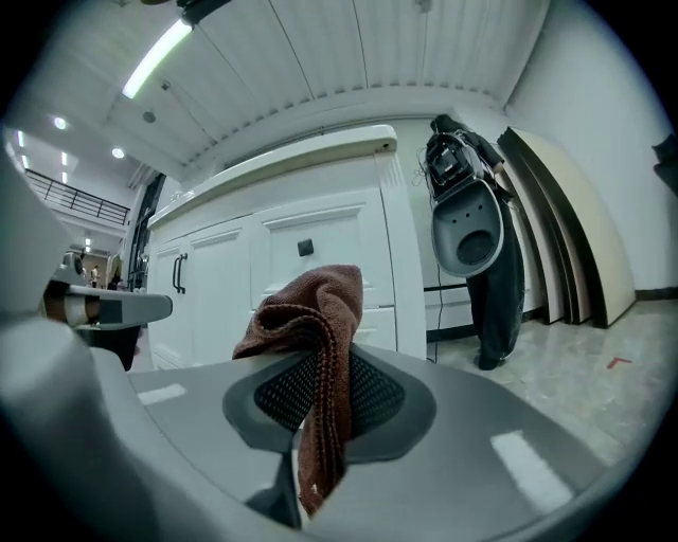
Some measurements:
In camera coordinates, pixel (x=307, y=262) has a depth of 0.309 meters.
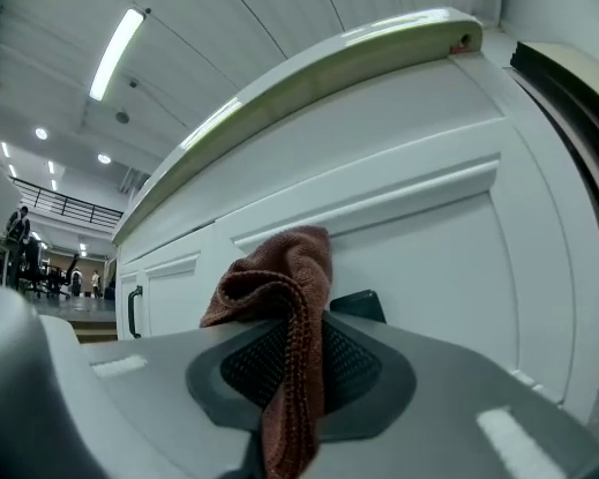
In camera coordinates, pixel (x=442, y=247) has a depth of 0.090 meters.
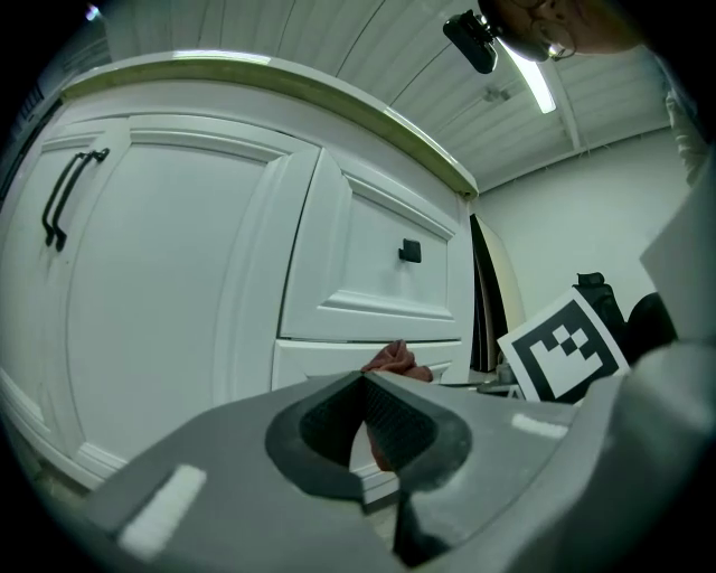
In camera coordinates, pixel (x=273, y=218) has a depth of 0.144 meters.
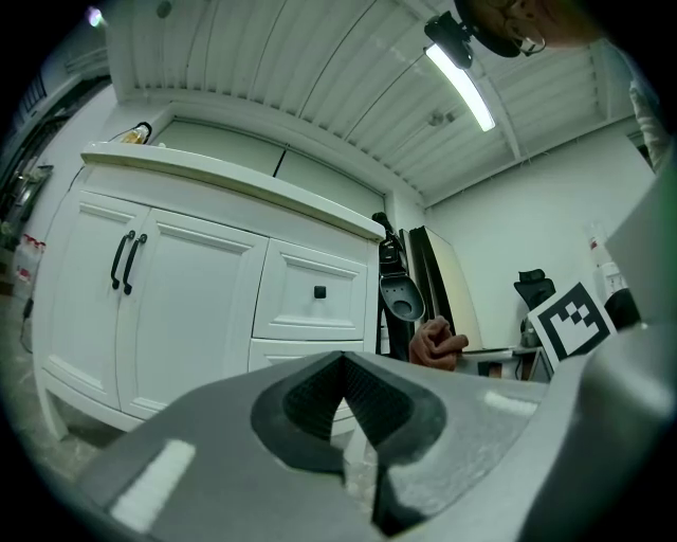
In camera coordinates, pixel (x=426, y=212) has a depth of 2.766 meters.
